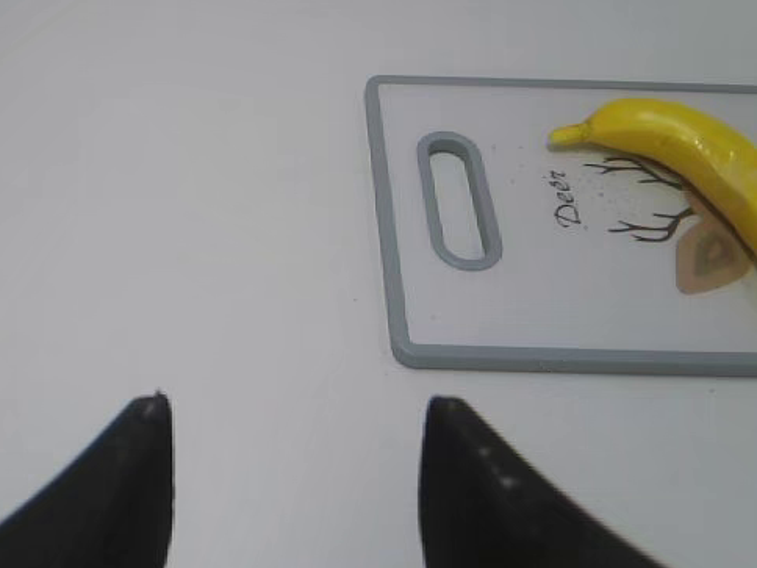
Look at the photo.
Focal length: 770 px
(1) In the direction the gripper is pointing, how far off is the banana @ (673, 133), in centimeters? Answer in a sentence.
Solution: Along where the gripper points, the separation between its tips and the banana @ (673, 133) is 35.7 centimeters.
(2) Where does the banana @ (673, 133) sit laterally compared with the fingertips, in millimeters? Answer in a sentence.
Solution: I need to move sideways to line up with the banana @ (673, 133), and the move is 228 millimeters to the right.
